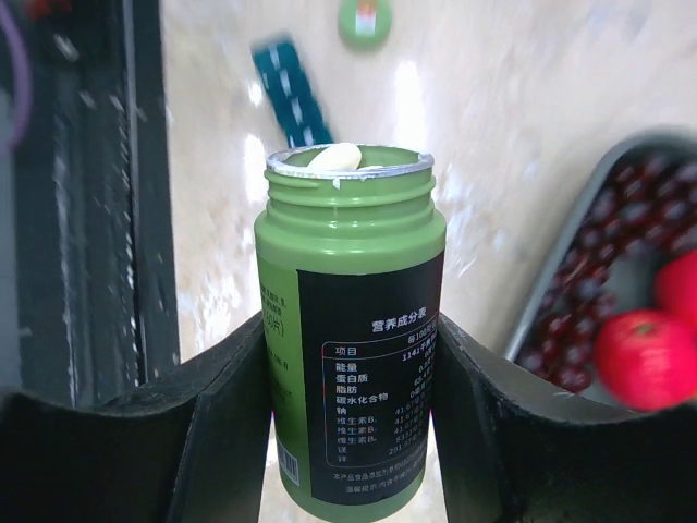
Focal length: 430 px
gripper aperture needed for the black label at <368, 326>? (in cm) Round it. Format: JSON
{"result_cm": 3}
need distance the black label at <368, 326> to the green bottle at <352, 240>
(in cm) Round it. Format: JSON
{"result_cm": 2}
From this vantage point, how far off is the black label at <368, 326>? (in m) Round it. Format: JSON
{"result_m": 0.10}
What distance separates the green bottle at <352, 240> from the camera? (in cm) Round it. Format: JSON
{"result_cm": 9}
